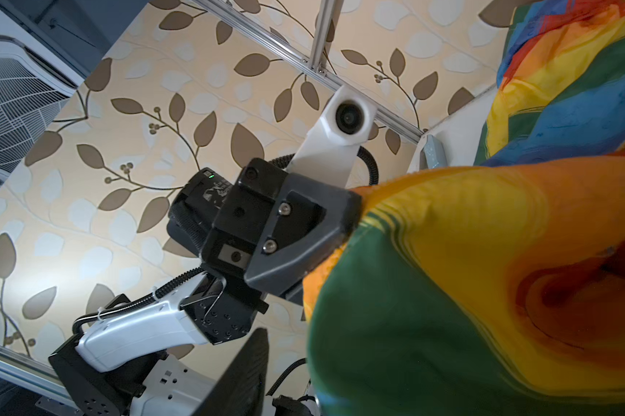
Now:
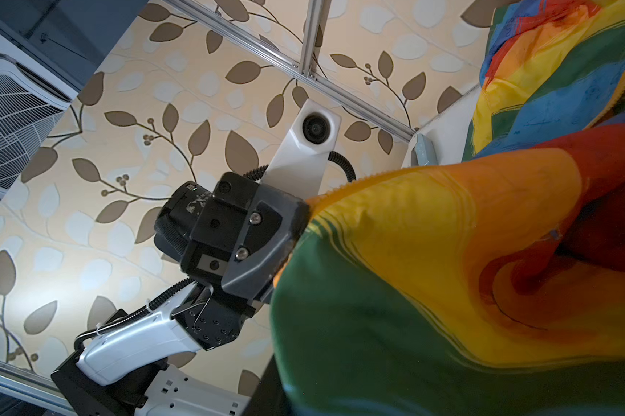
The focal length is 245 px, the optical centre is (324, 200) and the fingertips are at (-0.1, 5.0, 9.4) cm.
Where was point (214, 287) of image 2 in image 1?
[229, 280]
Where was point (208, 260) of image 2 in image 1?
[229, 251]
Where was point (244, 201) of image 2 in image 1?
[270, 190]
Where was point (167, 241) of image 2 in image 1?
[182, 229]
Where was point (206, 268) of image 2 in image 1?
[227, 259]
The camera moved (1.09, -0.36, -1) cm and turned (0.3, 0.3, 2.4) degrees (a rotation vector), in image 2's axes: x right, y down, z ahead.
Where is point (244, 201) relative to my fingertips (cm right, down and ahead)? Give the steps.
Same point in image 1: (270, 190)
Lens distortion: small, but non-square pixels can throw off triangulation
Depth by eye ≈ 16.3 cm
Right of the camera = (x - centre x) * depth / focal length = (244 - 324) * 16.3 / 245 = -5.3 cm
Down from the camera = (y - centre y) * depth / focal length = (201 - 200) * 16.3 / 245 = 0.1 cm
From the fingertips = (right, down, depth) - fingertips = (-5.3, 0.1, 16.3) - (-0.1, 5.0, 9.4) = (-5.2, -4.9, 6.9) cm
Between the fingers? no
